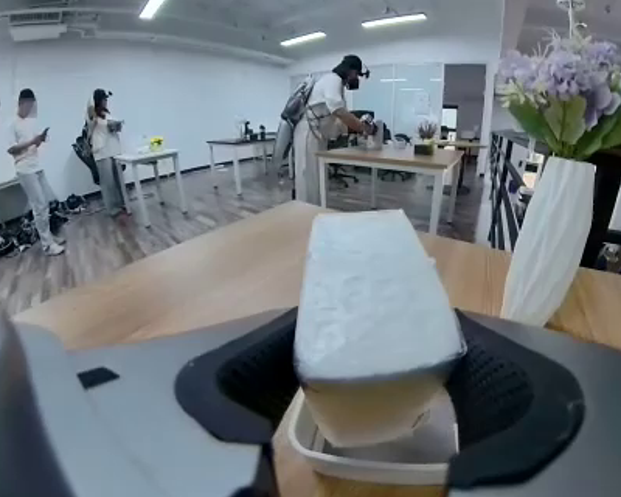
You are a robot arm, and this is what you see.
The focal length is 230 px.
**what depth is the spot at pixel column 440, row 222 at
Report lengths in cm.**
213.4 cm

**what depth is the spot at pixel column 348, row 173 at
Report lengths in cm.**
424.8 cm

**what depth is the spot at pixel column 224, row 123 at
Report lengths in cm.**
510.1 cm

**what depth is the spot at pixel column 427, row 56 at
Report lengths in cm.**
318.6 cm

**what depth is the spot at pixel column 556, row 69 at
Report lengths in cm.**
7.7 cm

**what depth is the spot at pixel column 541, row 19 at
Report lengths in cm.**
155.6 cm

